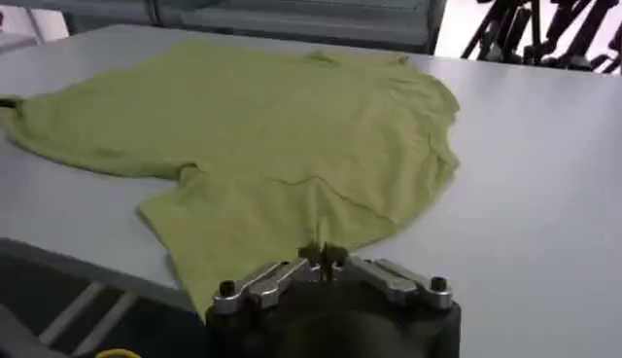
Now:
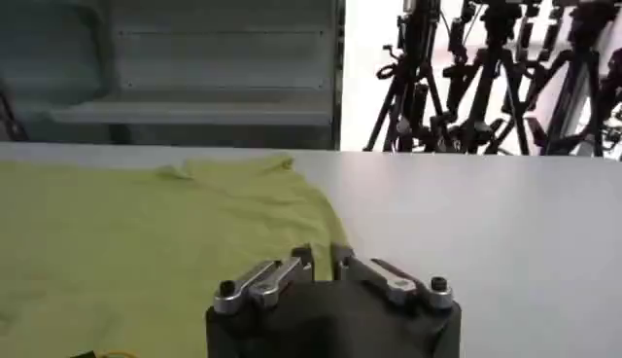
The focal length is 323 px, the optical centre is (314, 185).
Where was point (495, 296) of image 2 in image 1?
[558, 140]
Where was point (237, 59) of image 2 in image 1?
out of view
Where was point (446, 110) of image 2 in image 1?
[545, 40]
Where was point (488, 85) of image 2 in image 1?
[601, 15]
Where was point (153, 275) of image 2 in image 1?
[334, 106]
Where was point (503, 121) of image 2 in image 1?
[608, 58]
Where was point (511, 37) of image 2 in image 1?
out of view
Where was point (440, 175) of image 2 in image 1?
[531, 79]
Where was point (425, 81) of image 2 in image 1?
[529, 5]
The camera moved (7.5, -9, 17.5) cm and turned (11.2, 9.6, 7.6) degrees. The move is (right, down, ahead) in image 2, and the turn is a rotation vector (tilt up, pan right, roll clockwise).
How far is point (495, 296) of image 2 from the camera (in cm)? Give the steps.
Same point in image 1: (558, 140)
Lens distortion: small
With the camera's turn undone = (558, 140) rotated by (-11.2, -9.6, -7.6) degrees = (476, 180)
Disparity in y = 180 - 296 = -116 px
Pixels from centre = 180 - 185 = -5 px
Depth = (focal length · move down - pixels from centre · move ahead) / disparity = (323 · (-9) - (-5) · 17.5) / (-116) = (-2907 - (-87.5)) / (-116) = -2819.5 / (-116) = 24.3 cm
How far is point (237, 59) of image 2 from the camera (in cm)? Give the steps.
Same point in image 1: out of view, so can't triangulate
Estimated depth ≈ 125.1 cm
